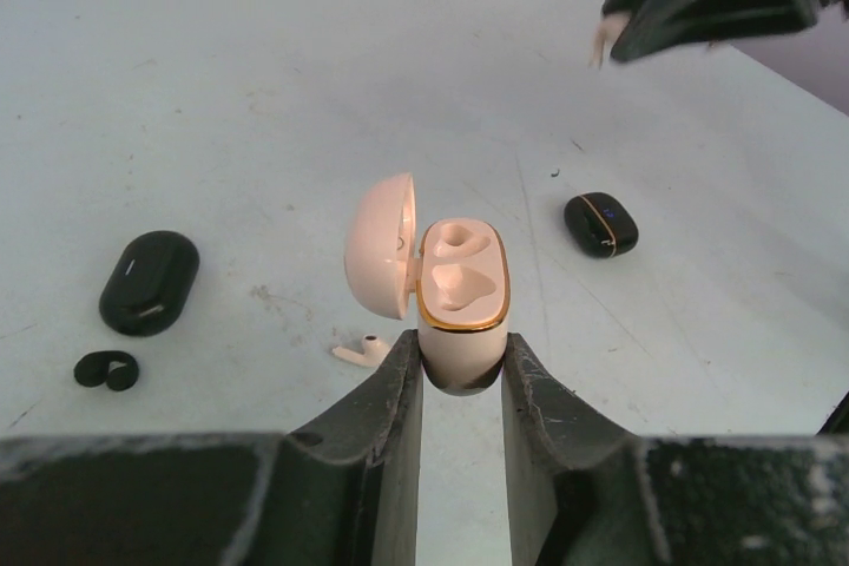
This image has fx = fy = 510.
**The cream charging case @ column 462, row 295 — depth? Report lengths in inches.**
4.9

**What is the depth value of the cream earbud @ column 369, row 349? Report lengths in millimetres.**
280

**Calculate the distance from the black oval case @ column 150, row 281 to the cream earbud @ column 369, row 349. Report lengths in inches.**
4.8

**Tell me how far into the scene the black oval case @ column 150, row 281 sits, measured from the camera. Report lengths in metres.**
0.268

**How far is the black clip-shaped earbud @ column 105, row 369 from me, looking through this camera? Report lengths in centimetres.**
25.1

